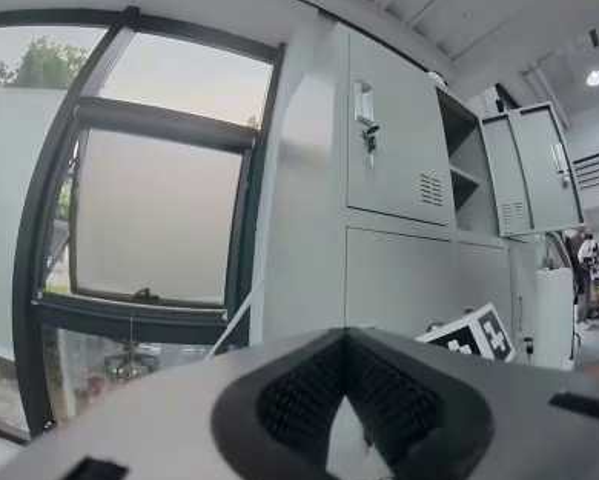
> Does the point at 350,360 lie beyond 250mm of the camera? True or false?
false
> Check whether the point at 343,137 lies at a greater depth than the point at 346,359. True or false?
true
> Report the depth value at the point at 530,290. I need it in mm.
Roughly 558mm.
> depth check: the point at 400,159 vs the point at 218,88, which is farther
The point at 218,88, by depth.
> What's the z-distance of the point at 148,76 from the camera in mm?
That's 958mm.
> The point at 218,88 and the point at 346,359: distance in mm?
Best guess: 1378mm.
